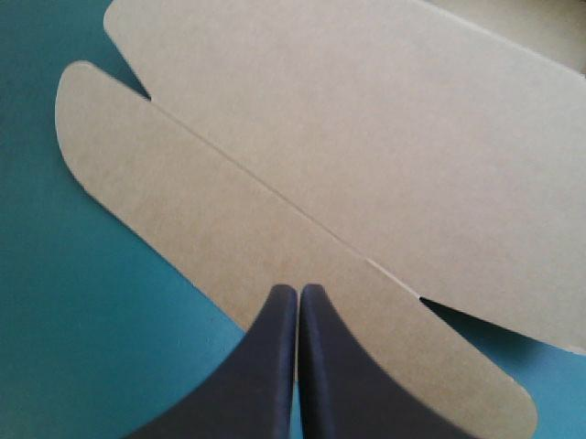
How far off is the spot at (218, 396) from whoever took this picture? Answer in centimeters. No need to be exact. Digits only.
7

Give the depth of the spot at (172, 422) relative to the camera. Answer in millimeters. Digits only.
62

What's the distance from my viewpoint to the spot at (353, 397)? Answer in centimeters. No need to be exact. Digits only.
7

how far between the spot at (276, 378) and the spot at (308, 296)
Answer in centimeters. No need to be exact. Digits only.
3

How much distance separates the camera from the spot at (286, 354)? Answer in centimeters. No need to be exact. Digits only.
9

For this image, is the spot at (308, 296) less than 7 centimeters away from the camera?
No.

